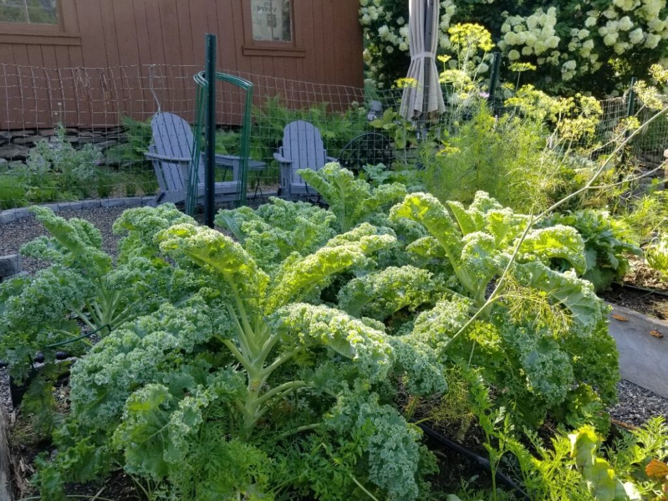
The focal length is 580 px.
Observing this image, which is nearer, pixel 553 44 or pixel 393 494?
pixel 393 494

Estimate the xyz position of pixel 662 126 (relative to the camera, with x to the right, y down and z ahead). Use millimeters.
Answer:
(5281, -1988, 9266)

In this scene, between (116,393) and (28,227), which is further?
(28,227)

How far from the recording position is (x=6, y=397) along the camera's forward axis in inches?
103

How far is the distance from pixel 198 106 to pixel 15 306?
8.97 ft

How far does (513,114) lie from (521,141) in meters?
0.86

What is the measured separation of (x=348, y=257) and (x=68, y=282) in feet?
3.74

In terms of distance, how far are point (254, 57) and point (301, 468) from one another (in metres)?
8.16

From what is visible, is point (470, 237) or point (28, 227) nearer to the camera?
point (470, 237)

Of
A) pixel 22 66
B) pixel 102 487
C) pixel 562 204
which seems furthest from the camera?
pixel 22 66

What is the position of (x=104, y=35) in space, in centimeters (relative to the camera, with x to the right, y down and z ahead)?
(-308, -289, 775)

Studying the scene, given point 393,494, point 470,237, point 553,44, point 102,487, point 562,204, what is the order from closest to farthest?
point 393,494 < point 102,487 < point 470,237 < point 562,204 < point 553,44

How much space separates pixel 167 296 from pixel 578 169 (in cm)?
395

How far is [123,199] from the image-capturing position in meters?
6.41

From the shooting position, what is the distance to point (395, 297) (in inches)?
95.9

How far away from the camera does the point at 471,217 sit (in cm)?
272

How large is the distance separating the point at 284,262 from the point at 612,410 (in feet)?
6.07

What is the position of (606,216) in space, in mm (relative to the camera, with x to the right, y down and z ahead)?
(1793, -221, 3795)

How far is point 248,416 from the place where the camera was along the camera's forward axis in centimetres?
199

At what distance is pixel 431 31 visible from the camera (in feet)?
21.0

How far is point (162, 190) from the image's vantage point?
248 inches

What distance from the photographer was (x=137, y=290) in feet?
7.06

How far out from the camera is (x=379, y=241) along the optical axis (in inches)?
81.7
